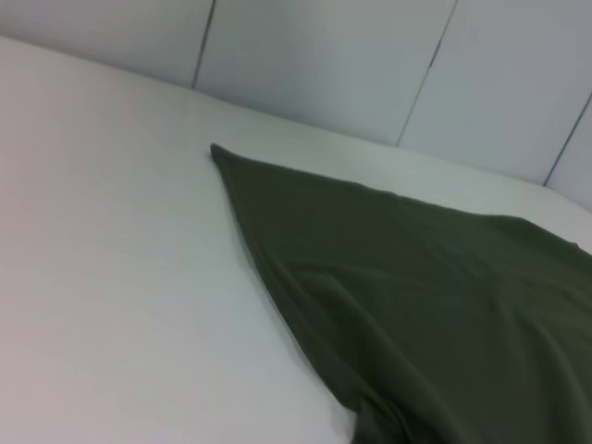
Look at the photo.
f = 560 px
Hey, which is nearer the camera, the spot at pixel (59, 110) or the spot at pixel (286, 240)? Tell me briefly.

The spot at pixel (286, 240).

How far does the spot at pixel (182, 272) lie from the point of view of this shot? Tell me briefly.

14.9 inches or so.

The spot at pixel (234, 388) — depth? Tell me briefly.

Around 11.2 inches.

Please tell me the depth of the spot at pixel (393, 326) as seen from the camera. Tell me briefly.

Depth: 15.9 inches.

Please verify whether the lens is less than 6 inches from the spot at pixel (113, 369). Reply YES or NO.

NO.

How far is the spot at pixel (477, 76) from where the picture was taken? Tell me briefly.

Somewhere near 41.6 inches.

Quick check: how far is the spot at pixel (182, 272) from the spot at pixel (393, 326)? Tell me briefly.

About 6.0 inches apart.

